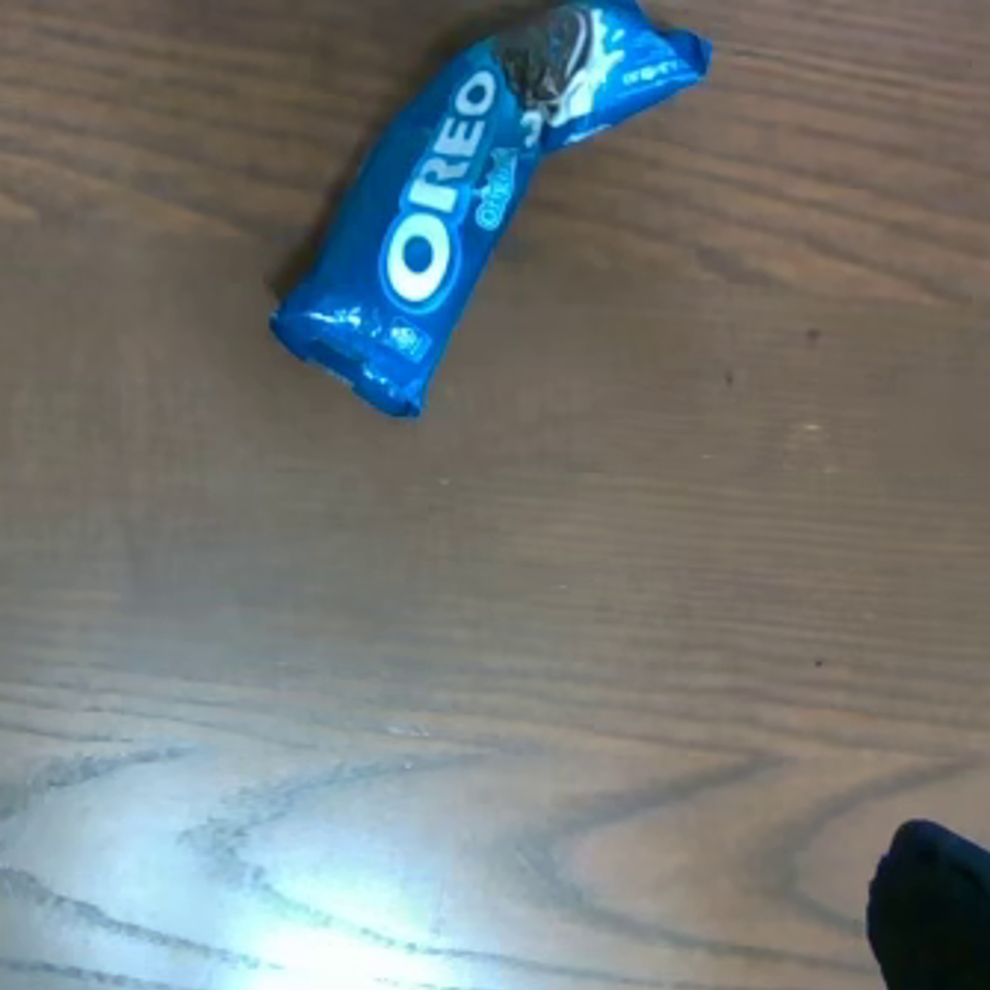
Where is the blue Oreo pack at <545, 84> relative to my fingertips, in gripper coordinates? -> right: 4.4 cm, then up: 6.7 cm, then forward: 28.0 cm
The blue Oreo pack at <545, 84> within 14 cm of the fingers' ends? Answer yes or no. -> no
